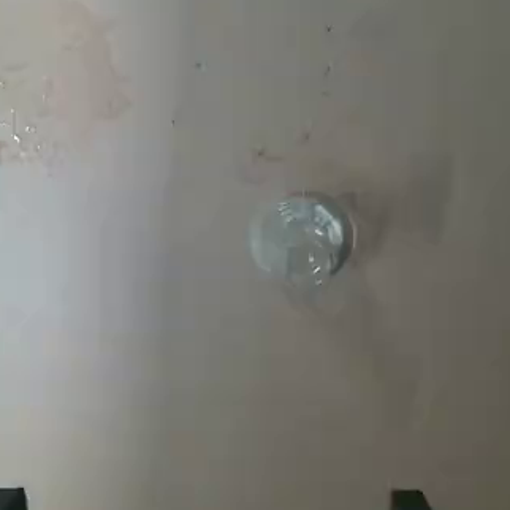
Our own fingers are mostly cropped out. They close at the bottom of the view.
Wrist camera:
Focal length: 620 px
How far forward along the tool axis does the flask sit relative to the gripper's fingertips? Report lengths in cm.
Around 44.0 centimetres forward.

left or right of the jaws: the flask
Right, I think.

